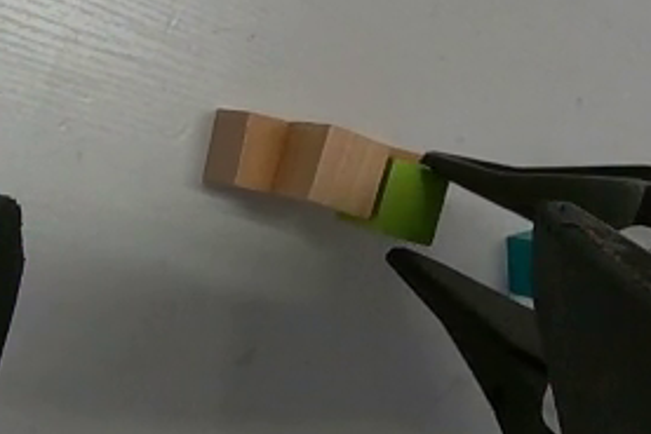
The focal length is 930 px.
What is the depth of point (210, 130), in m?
0.321
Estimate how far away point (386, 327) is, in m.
0.363
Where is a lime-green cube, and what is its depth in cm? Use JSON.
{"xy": [407, 207], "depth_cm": 30.6}
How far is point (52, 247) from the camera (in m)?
0.295
